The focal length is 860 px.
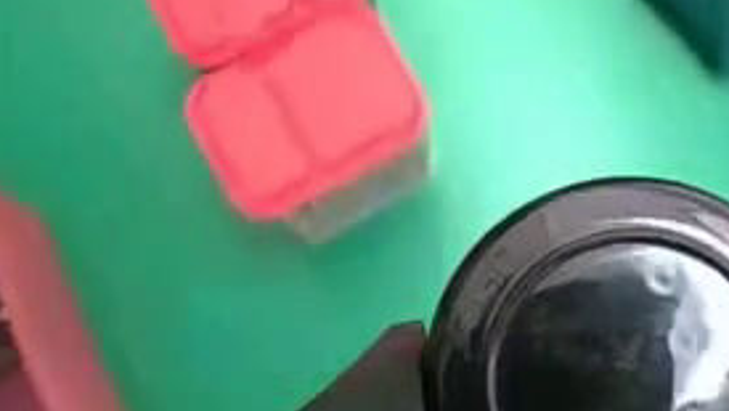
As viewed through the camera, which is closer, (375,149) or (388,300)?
(375,149)

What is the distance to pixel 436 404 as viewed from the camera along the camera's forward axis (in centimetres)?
9.2

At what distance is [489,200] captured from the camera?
345 millimetres

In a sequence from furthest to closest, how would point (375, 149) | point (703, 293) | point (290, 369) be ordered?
point (290, 369) → point (375, 149) → point (703, 293)

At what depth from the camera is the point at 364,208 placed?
0.334 m

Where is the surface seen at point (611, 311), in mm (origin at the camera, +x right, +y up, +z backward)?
(26, -11, -87)

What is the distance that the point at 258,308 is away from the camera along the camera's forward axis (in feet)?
1.141

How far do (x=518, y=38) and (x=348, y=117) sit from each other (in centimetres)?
11.7

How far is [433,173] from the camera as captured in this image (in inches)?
13.74

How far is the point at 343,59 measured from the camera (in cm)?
27.2

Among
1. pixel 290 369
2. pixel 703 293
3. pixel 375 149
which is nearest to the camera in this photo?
pixel 703 293

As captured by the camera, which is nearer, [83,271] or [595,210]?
[595,210]

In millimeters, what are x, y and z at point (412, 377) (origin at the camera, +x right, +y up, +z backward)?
(5, -18, -90)

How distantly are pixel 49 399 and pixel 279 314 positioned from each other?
9.0 cm

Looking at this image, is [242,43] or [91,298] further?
[91,298]

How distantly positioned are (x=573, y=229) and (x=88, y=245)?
296mm

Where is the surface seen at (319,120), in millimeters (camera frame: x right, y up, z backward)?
(-12, 26, -270)

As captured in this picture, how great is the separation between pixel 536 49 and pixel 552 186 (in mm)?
59

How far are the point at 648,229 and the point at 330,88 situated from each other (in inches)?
7.49

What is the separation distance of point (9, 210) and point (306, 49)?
12.8cm

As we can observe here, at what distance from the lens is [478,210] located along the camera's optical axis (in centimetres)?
34.5

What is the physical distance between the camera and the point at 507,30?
0.355 m

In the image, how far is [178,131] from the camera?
1.188ft
